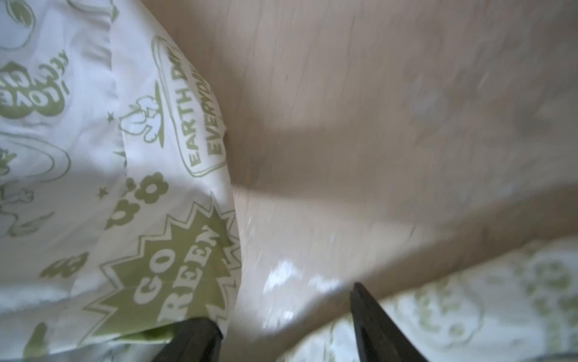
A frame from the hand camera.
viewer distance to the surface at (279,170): 14.3 cm.
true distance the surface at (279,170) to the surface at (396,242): 8.8 cm.
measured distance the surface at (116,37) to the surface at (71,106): 6.0 cm.
